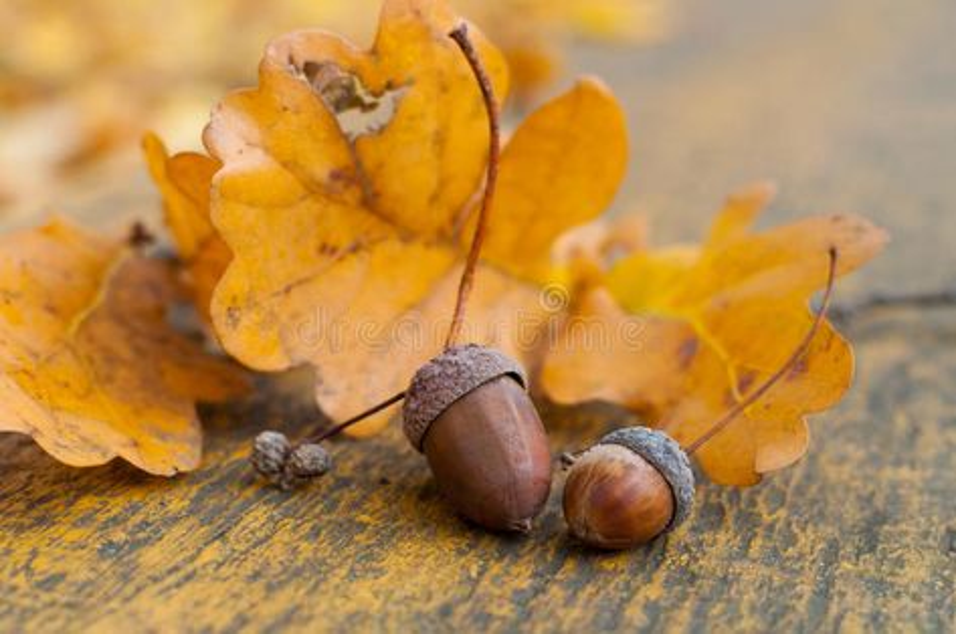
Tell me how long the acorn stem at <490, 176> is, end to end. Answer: 2.0 in
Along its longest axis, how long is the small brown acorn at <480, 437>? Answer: 1.1 in
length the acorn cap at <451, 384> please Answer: 0.7 in
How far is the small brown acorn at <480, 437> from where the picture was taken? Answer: 11.0 in
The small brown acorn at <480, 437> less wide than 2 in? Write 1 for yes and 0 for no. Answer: 1
